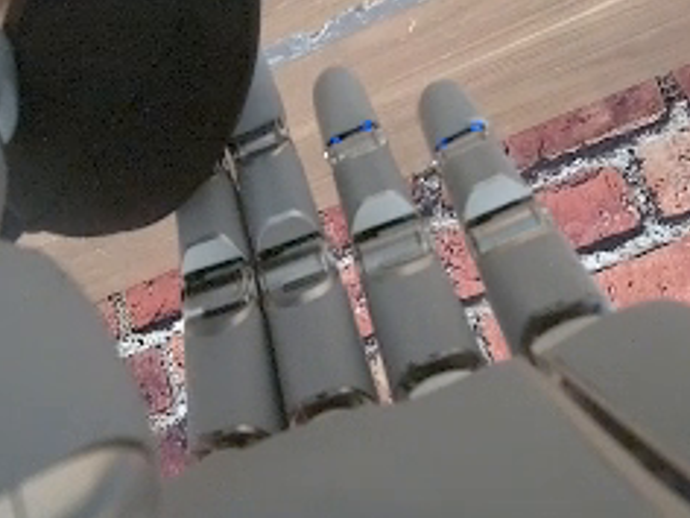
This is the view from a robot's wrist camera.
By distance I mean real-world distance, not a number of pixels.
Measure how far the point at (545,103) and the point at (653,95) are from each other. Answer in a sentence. The straight-line distance between the point at (545,103) and the point at (653,95) is 9.1cm.
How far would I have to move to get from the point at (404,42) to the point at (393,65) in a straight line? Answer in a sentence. The distance separating the point at (404,42) and the point at (393,65) is roughly 2.1cm.
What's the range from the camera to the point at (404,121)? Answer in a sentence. Looking through the camera, the point at (404,121) is about 42.8cm away.
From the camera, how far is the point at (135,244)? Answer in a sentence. The point at (135,244) is at a depth of 46.1cm.
